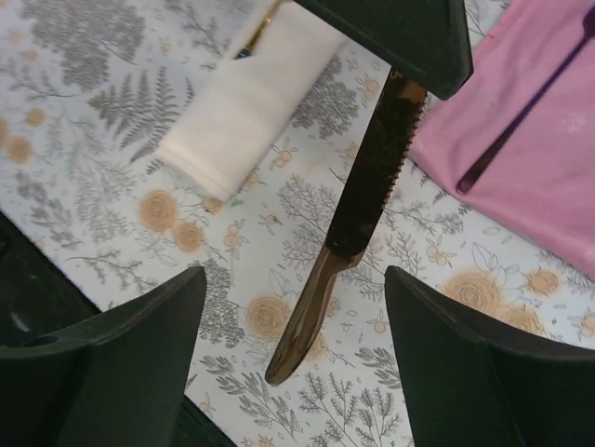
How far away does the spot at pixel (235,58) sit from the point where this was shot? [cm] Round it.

Roughly 32 cm from the viewpoint.

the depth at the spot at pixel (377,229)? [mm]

Maybe 311 mm.

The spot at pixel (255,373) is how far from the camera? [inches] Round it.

Roughly 13 in.

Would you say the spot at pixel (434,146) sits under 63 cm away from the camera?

Yes

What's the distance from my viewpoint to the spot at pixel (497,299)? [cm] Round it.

29 cm or so.

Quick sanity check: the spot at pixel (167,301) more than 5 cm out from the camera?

Yes

